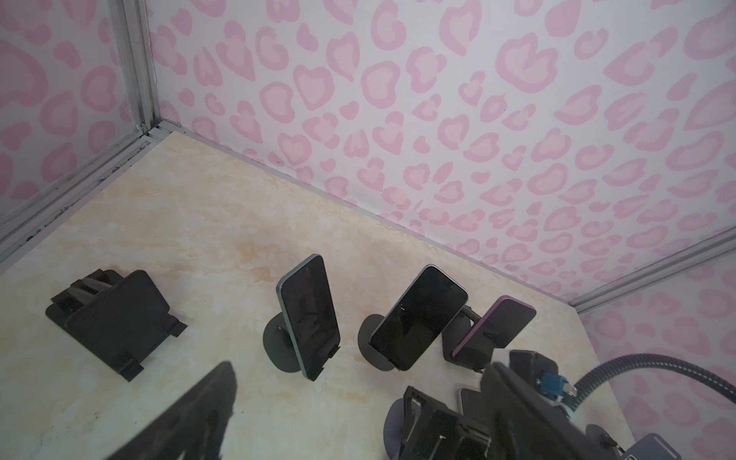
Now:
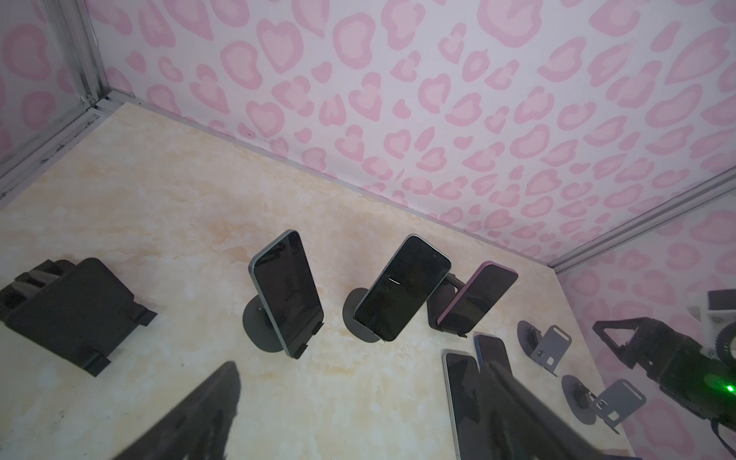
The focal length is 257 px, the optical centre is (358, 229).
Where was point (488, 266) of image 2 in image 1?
[505, 301]
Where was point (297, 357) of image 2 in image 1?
[313, 379]
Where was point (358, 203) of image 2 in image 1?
[377, 230]
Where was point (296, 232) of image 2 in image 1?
[320, 256]
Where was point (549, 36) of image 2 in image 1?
[564, 84]
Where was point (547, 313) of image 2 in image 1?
[569, 354]
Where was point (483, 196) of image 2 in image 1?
[500, 229]
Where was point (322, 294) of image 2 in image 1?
[339, 317]
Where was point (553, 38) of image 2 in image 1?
[568, 86]
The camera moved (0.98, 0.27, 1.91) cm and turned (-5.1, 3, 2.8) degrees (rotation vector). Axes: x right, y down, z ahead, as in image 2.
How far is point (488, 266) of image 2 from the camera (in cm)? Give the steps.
In image 1: (505, 301)
Lens distortion: small
Corrected for the turn = (505, 301) rotated by (5.1, -3, -2.8) degrees = (488, 269)
Disparity in y = 269 − 266 = 3 px, too small to triangulate
Depth by eye ≈ 39.9 cm
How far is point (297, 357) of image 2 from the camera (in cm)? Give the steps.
In image 1: (313, 379)
Lens distortion: small, but non-square pixels can throw off triangulation
Depth by eye ≈ 32.7 cm
